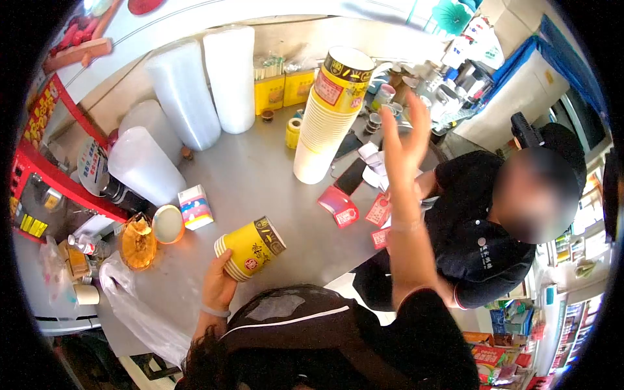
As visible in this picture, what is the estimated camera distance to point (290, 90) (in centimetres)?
71.9

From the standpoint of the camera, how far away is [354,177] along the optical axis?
0.725 m

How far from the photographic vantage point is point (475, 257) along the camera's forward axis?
0.384m

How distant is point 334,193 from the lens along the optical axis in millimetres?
697

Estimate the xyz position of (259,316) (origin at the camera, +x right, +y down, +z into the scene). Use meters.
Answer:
(-0.090, 0.196, 0.278)

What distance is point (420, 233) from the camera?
298mm

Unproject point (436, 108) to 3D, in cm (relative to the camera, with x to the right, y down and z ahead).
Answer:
(67.4, -48.8, 86.9)

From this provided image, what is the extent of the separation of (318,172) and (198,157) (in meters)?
0.523

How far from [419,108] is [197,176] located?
2.815ft

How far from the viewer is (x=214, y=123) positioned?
63.1cm

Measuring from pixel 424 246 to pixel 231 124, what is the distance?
2.389ft

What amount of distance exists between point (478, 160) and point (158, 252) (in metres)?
1.127

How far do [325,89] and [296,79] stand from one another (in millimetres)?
436

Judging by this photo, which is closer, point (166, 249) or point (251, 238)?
point (251, 238)

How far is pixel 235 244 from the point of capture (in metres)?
0.384

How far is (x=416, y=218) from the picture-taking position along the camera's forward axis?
11.57 inches

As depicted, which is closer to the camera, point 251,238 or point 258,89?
point 251,238

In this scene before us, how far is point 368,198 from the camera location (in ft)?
2.281

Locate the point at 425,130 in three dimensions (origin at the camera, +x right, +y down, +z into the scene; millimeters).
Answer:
(168, -101, 256)

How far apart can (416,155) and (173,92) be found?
648mm
